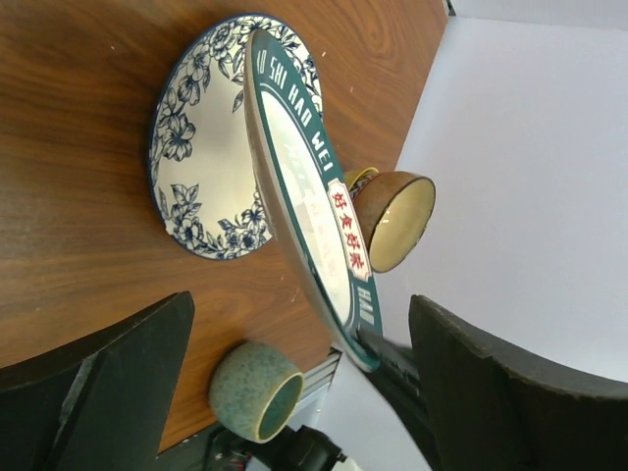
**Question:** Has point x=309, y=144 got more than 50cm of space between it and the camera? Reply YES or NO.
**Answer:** NO

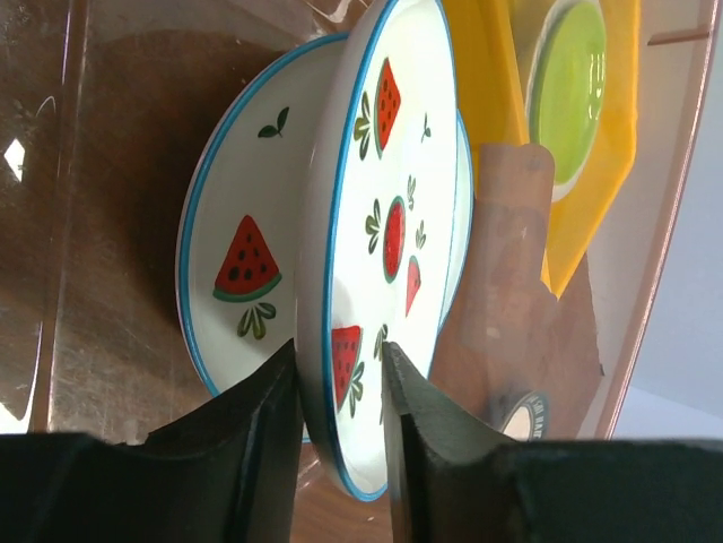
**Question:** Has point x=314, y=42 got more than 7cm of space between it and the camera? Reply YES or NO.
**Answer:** YES

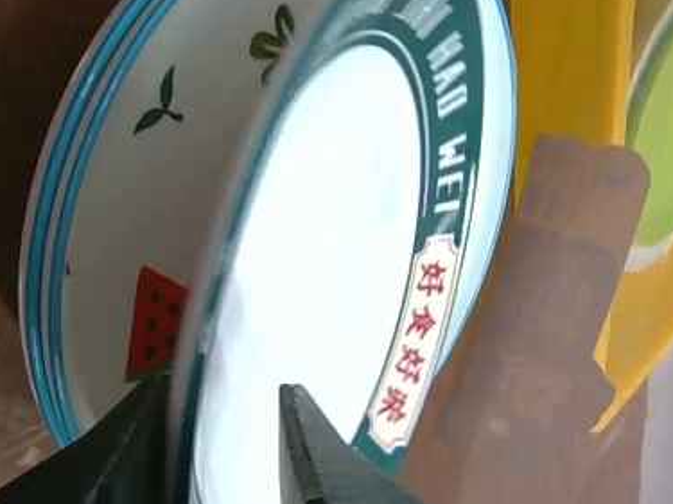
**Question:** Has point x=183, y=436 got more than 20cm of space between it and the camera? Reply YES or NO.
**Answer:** NO

